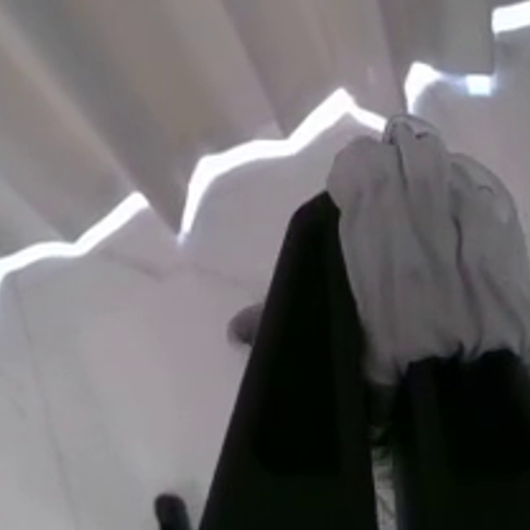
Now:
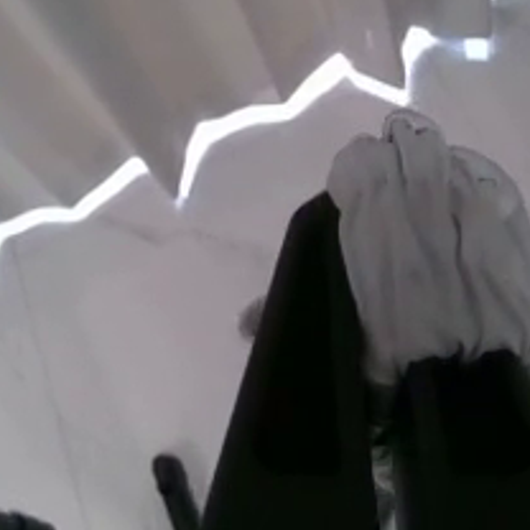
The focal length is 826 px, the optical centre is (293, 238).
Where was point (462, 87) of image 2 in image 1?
[465, 123]
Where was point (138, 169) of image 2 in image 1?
[140, 204]
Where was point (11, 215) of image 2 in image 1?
[12, 250]
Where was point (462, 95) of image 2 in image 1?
[465, 130]
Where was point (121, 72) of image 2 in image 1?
[122, 109]
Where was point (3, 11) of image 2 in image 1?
[6, 51]
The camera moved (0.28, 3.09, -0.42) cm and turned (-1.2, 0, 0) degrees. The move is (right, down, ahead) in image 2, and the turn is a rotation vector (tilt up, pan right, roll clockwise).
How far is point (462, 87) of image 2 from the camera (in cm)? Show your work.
In image 1: (465, 123)
Lens distortion: small
With the camera's turn undone = (465, 123) rotated by (1.2, 0, 0) degrees = (466, 105)
Disparity in y = 105 - 87 = 18 px
Pixels from centre = 105 - 238 = -133 px
Depth = (focal length × move down - pixels from centre × move ahead) / disparity = (826 × 3.09 - (-133) × (-0.42)) / 18 = (2552.34 - 55.86) / 18 = 2496.48 / 18 = 138.7 cm
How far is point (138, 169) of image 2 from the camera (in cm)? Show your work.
In image 1: (140, 204)
Lens distortion: small
With the camera's turn undone = (140, 204) rotated by (1.2, 0, 0) degrees = (140, 187)
Disparity in y = 187 - 169 = 18 px
Pixels from centre = 187 - 238 = -51 px
Depth = (focal length × move down - pixels from centre × move ahead) / disparity = (826 × 3.09 - (-51) × (-0.42)) / 18 = (2552.34 - 21.42) / 18 = 2530.92 / 18 = 140.6 cm
